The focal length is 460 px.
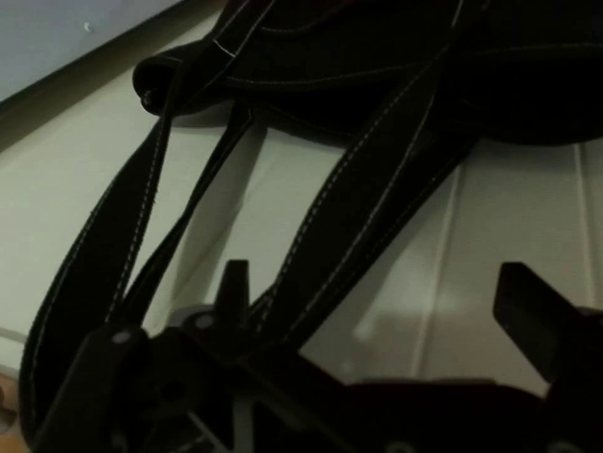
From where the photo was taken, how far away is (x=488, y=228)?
315 millimetres

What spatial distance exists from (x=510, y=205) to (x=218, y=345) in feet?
0.919

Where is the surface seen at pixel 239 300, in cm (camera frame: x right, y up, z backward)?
(-1.7, -2.1, -12.8)

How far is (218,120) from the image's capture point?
49.3 cm

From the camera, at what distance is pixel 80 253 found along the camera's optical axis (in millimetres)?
209

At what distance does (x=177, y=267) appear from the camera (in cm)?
34.1

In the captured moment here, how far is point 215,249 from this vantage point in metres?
0.349

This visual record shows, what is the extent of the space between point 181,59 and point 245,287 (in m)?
0.350

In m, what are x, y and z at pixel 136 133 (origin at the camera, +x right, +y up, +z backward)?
(-0.186, 0.104, -0.513)

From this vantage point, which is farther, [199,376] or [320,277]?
[320,277]

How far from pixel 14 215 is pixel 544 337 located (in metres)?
0.461

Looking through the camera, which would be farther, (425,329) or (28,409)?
(425,329)

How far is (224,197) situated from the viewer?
0.396 metres

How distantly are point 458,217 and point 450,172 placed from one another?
39 millimetres

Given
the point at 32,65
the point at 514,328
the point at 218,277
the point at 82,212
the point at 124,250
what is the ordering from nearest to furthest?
the point at 514,328, the point at 124,250, the point at 218,277, the point at 82,212, the point at 32,65

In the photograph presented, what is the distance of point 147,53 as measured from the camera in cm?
72.2

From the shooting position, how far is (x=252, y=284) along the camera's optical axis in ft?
1.027

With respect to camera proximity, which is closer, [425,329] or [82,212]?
[425,329]

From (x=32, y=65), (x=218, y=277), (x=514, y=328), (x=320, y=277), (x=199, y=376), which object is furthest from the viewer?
(x=32, y=65)

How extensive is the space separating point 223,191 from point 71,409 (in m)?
0.326

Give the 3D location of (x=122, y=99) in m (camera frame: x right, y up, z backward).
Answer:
(-0.237, 0.168, -0.601)

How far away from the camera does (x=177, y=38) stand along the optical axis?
752 millimetres

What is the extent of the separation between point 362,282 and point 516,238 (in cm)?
10.3
